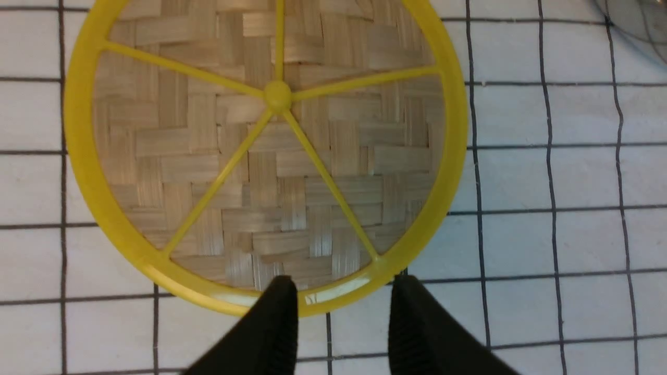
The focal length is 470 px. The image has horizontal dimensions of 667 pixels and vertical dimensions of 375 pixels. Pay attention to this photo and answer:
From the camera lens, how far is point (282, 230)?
23.4 centimetres

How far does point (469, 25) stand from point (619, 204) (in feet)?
0.471

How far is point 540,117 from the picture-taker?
0.289m

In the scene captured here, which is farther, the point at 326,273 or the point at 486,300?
the point at 486,300

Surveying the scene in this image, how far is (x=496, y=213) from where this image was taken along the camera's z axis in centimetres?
27.9

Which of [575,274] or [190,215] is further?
[575,274]

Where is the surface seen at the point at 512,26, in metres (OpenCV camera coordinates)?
(0.108, -0.103, 0.291)

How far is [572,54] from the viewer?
0.295 metres

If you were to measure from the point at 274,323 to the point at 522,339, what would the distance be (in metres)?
0.228

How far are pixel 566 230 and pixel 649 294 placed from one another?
0.066m

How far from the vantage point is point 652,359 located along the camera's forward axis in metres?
0.285

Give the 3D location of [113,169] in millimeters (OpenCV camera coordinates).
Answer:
(-108, -12, 230)

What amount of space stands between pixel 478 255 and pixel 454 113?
8.4 centimetres

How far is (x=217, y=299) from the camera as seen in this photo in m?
0.227

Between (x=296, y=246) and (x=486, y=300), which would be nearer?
(x=296, y=246)

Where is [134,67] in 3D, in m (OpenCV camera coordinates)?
(-0.101, -0.063, 0.236)

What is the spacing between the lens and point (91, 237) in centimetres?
24.7

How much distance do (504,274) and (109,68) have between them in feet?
0.794

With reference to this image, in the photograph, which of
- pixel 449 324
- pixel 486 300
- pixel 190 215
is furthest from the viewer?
pixel 486 300

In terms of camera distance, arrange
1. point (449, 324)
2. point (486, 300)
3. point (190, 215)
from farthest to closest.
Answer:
point (486, 300), point (190, 215), point (449, 324)

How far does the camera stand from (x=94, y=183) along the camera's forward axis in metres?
0.230

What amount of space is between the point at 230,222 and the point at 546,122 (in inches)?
7.82

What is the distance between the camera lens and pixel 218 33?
24.2 cm
